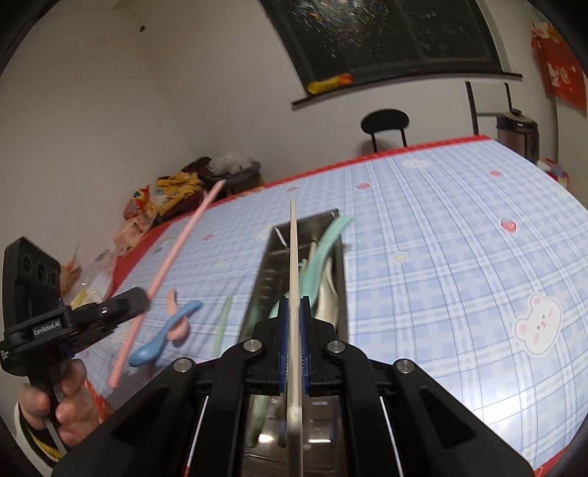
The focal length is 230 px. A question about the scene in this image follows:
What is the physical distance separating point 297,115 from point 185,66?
829 mm

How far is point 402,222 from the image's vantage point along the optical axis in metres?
0.28

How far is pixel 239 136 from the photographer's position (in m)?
1.25

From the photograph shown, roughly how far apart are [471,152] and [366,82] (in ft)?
2.82

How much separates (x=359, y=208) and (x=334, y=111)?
989mm

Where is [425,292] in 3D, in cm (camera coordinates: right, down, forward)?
(12.8, 4.6, 18.6)

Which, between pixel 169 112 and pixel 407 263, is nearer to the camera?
pixel 407 263

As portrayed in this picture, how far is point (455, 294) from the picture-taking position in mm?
167

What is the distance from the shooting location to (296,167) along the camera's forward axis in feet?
4.30

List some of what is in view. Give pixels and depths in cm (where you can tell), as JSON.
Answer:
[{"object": "blue spoon", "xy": [162, 339], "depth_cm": 25.5}, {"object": "metal tray", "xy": [333, 290]}, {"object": "checked tablecloth", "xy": [441, 239], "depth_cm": 22.6}, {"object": "mint spoon", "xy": [323, 250], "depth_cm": 23.2}, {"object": "green chopstick", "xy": [222, 327], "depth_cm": 25.7}]

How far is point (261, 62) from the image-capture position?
37.52 inches

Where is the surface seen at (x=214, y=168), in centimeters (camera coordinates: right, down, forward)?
(-42.9, -41.7, 113.9)

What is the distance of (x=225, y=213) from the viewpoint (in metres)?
0.58

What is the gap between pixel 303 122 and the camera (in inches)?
44.85

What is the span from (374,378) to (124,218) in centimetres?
114.7

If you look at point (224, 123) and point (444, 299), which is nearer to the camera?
point (444, 299)

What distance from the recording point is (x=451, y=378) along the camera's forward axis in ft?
0.38

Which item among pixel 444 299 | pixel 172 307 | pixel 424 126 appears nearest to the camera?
pixel 444 299
